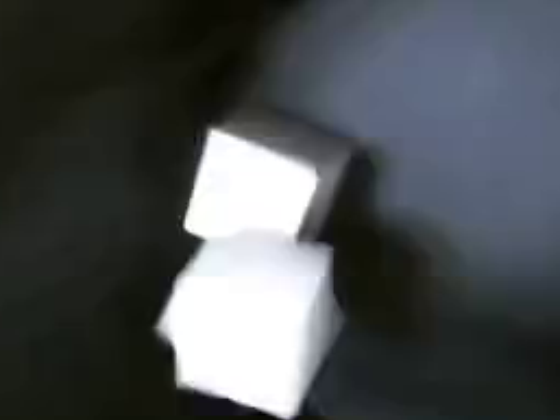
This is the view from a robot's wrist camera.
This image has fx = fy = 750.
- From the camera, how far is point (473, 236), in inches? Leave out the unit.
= 6.9
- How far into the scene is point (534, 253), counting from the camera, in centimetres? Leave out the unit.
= 17.3
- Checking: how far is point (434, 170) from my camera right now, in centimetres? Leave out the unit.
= 17.4
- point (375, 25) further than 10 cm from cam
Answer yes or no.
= Yes.
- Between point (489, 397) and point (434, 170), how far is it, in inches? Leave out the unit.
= 2.1
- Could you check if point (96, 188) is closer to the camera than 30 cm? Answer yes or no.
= Yes.
